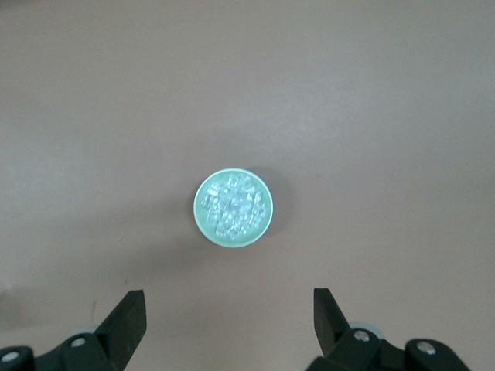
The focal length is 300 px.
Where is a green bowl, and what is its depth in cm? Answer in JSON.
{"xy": [220, 177], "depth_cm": 52.2}
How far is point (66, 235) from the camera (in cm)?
56.7
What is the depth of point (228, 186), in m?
0.526
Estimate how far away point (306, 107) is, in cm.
53.9
